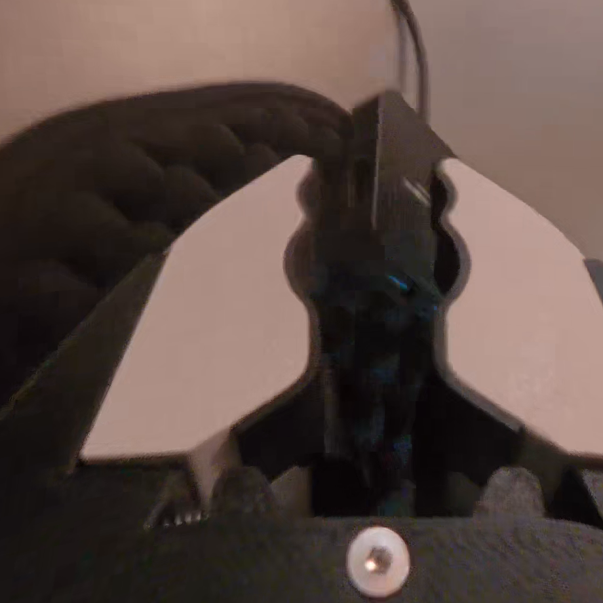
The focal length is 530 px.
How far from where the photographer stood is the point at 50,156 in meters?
0.119

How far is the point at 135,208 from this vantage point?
12.5cm

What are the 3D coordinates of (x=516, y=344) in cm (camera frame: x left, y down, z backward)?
(-3.2, 0.6, -7.6)

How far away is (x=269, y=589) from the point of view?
0.055 meters

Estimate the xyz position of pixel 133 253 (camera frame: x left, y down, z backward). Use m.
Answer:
(0.036, -0.012, -0.124)

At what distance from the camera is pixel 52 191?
0.118m

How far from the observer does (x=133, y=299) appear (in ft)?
0.297

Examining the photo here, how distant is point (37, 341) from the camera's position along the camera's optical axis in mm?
116

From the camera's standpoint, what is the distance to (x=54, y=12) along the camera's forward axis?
0.135 meters

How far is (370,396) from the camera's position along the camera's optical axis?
15.1 centimetres

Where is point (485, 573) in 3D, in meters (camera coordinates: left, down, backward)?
(-0.018, 0.025, -0.053)

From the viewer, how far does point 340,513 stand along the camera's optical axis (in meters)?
0.149

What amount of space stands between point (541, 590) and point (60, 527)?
0.049 metres
